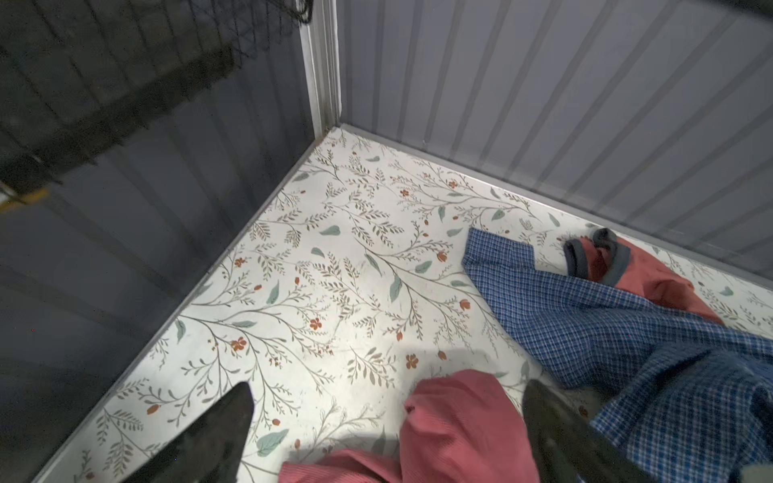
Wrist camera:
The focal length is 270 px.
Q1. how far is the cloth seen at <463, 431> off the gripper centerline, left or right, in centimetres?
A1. Right: 6.4 cm.

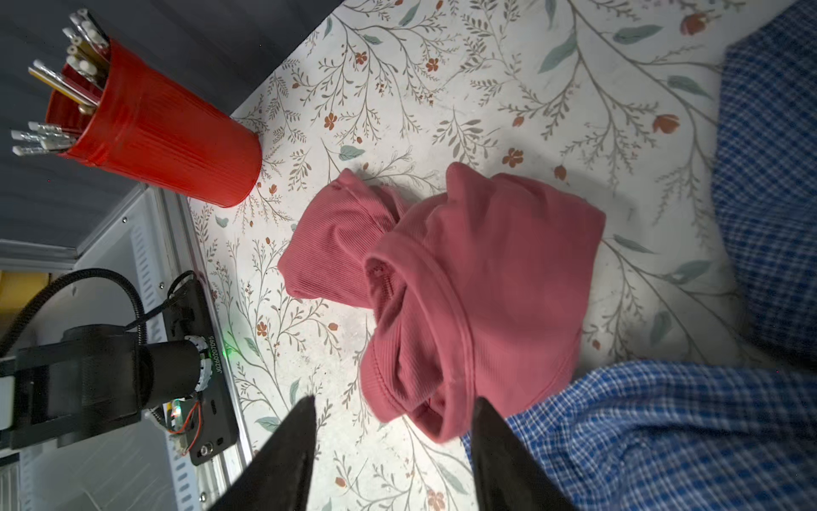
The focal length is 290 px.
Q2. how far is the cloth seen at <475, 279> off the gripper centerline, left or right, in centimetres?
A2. Right: 4.4 cm.

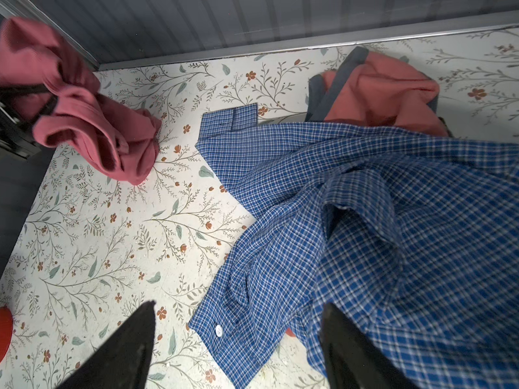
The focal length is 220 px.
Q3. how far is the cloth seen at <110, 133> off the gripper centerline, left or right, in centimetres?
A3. Left: 16.9 cm.

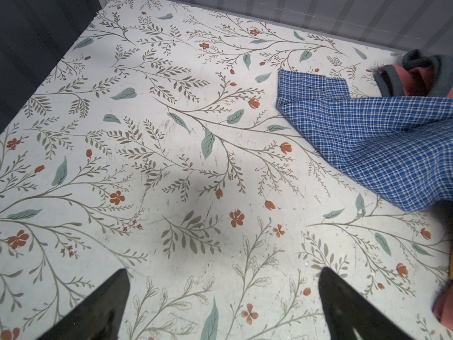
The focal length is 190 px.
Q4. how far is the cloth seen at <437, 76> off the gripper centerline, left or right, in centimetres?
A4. Right: 27.3 cm.

